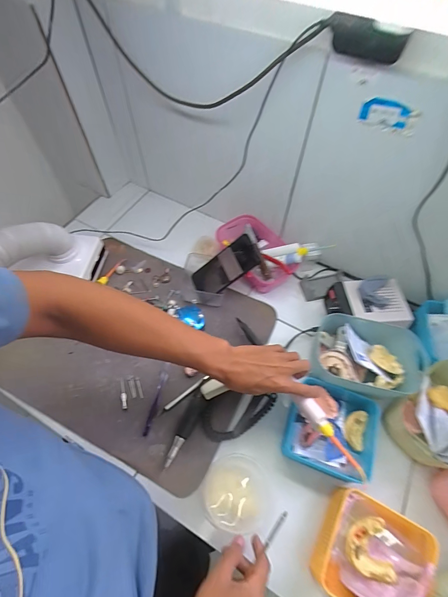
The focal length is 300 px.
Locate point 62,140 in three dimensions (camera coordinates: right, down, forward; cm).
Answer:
(-46.3, -45.4, 85.5)

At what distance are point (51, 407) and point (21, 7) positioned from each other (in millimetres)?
644

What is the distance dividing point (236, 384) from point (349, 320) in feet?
0.795

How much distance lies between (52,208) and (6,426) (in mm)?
1072

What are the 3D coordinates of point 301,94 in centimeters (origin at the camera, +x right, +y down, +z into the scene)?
(11.4, -30.1, 44.1)

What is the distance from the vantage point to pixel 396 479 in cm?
50.2

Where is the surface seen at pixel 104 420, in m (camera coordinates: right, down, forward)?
(-0.215, 0.221, 0.537)

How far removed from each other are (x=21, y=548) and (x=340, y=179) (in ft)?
2.215

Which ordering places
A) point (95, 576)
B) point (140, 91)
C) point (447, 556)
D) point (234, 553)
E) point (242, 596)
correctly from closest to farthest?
1. point (95, 576)
2. point (242, 596)
3. point (234, 553)
4. point (447, 556)
5. point (140, 91)

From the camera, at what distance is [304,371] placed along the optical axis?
0.466m

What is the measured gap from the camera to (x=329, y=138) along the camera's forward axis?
0.521 metres

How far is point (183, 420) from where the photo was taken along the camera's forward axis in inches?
20.76

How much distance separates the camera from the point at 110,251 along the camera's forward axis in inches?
28.76

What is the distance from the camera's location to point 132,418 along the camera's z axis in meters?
0.540

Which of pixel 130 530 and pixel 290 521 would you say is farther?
pixel 290 521

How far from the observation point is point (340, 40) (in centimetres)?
34.8

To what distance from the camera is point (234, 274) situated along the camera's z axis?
2.000ft

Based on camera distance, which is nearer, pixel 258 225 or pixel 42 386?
pixel 42 386

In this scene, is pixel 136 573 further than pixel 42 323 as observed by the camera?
Yes

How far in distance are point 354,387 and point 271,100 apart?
1.525 feet

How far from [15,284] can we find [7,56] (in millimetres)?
636

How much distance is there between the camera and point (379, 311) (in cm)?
55.8

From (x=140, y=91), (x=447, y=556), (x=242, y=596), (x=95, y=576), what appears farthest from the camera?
(x=140, y=91)
